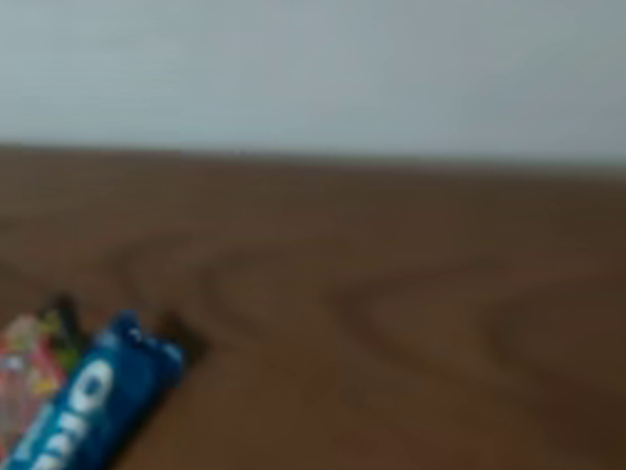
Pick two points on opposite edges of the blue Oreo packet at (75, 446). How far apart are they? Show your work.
Real size ≈ 4.7 cm
Opposite edges: (38, 418), (105, 469)
Size in the image = √((105 − 38)² + (469 − 418)²) = 84 px
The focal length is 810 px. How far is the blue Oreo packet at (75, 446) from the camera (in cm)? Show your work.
Distance = focal length × real size ÷ size in the image = 810 × 4.7 ÷ 84 = 45.3 cm
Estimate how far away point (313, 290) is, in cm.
48.6
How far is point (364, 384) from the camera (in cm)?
42.5
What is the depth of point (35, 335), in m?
0.536
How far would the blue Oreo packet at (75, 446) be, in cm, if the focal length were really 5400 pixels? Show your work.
Distance = focal length × real size ÷ size in the image = 5400 × 4.7 ÷ 84 = 302.1 cm
